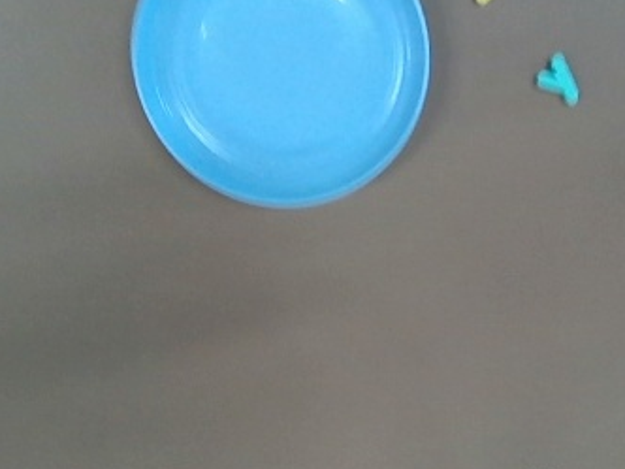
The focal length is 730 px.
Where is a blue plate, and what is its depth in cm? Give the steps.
Position in the image: (281, 36)
Opposite edges: (132, 53), (428, 53)
Size in pixels = 428 - 132 = 296 px
Physical size ≈ 19.5 cm
Distance from the camera = focal length × physical size / size in pixels = 730 × 19.5 / 296 = 48.1 cm
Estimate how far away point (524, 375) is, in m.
0.587
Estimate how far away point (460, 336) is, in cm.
57.4
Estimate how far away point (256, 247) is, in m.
0.547
